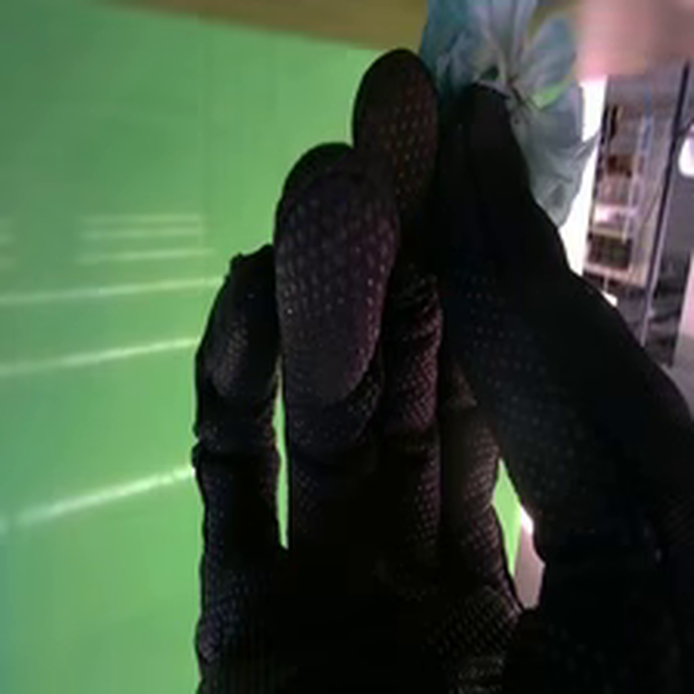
Question: Give me the depth of the point at (69,41).
Answer: around 30 centimeters

Question: Is it more than 86 centimeters from the camera to the point at (230,237)?
Answer: no

Question: What's the distance to the point at (255,202) from the camera position?
Answer: around 38 centimeters

